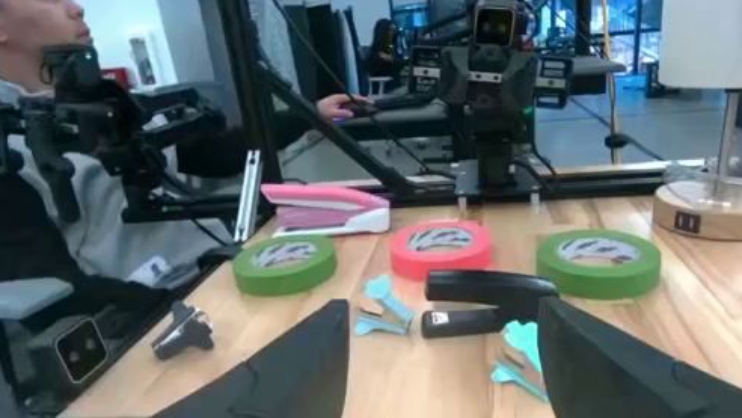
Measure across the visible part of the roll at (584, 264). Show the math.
Physical span ≈ 11.3 cm
Opposite edges: (537, 264), (659, 264)
Apparent span = 659 - 537 = 122 px
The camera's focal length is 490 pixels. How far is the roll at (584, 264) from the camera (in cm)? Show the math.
Depth = focal length * physical span / apparent span = 490 * 11.3 / 122 = 45.4 cm
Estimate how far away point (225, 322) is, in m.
0.50
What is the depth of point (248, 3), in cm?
69.0
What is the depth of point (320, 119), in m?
0.75
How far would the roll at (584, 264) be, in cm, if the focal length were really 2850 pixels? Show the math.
Depth = focal length * physical span / apparent span = 2850 * 11.3 / 122 = 264.0 cm
